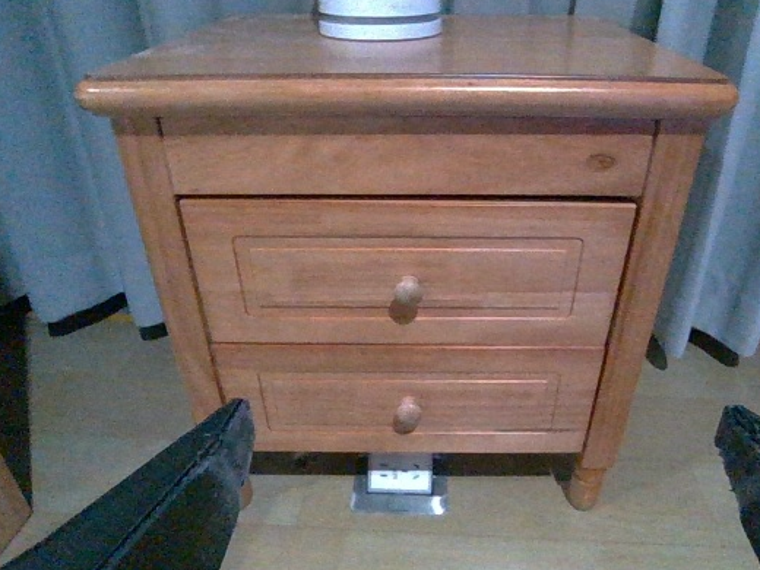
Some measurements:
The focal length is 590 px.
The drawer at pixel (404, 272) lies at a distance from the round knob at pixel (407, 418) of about 0.16 m.
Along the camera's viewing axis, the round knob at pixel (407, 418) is 0.58 m out.
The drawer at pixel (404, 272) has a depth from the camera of 0.49 m.
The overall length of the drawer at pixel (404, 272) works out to 0.36 m.
